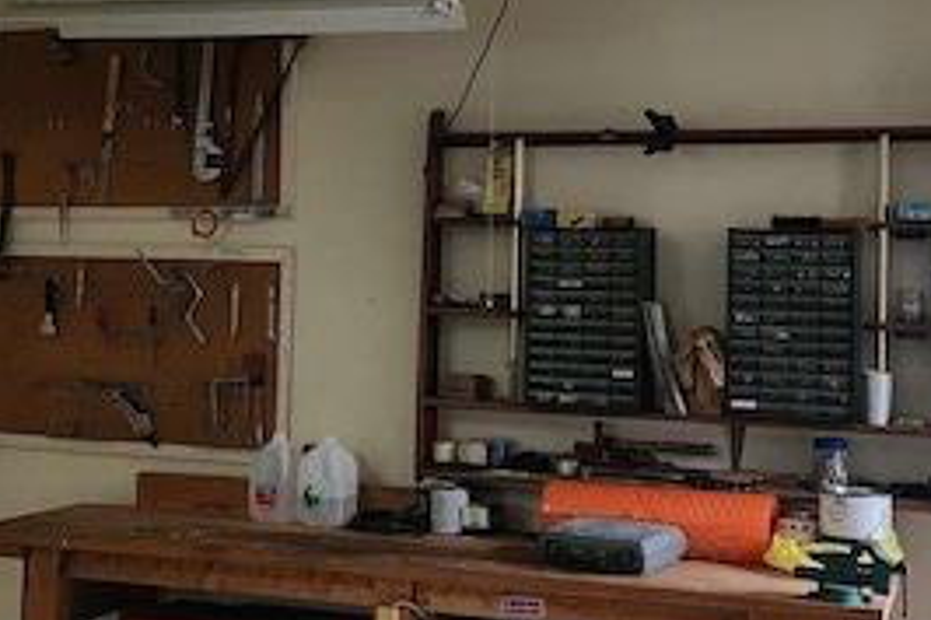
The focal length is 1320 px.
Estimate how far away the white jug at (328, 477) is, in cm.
370.9
